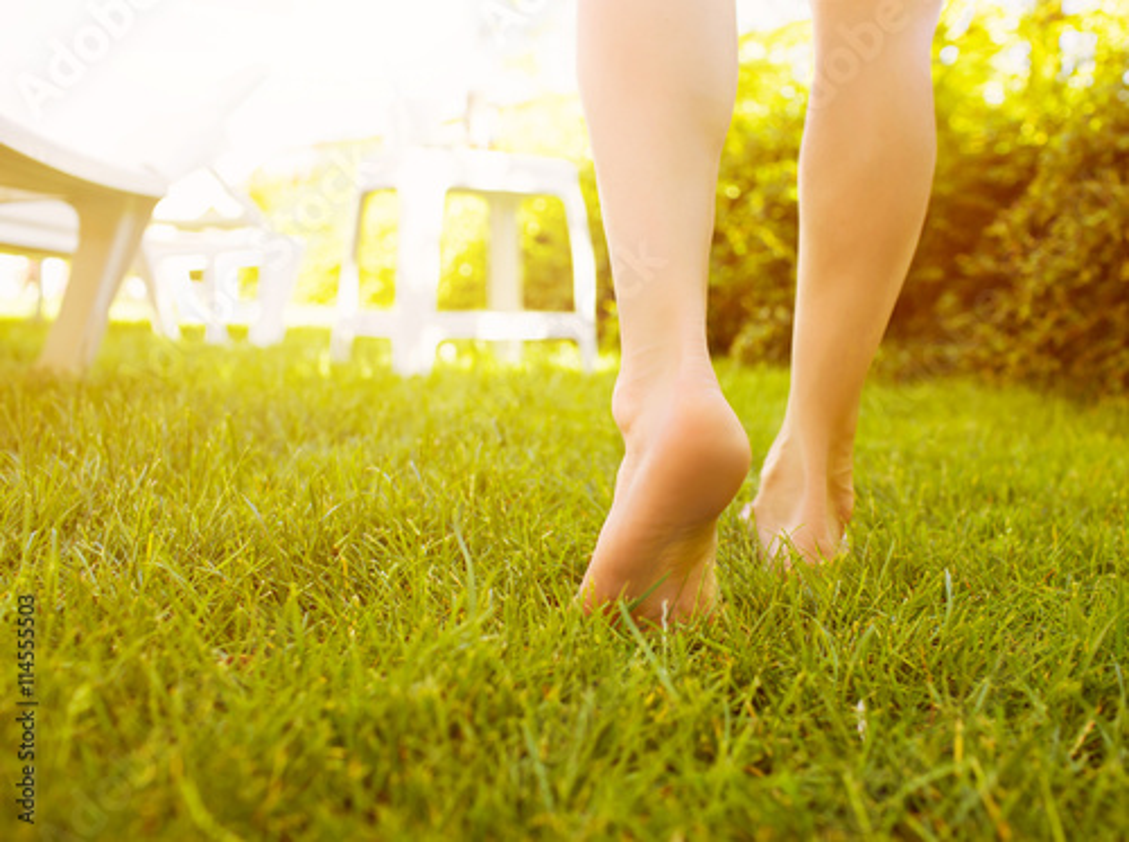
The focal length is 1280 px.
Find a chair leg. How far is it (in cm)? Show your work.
Pixel: (418, 272)
Edges: (414, 373), (423, 168)
Span in pixels = √((423 - 414)² + (373 - 168)²) = 205 px
True span ≈ 38.8 cm
Distance = focal length × true span / span in pixels = 1280 × 38.8 / 205 = 242.3 cm
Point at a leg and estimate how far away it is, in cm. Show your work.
Pixel: (95, 278)
Edges: (59, 371), (125, 197)
Span in pixels = √((125 - 59)² + (371 - 197)²) = 186 px
True span ≈ 27.9 cm
Distance = focal length × true span / span in pixels = 1280 × 27.9 / 186 = 192.0 cm
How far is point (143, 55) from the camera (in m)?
2.38
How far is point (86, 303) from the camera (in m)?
1.92
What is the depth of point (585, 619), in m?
1.03
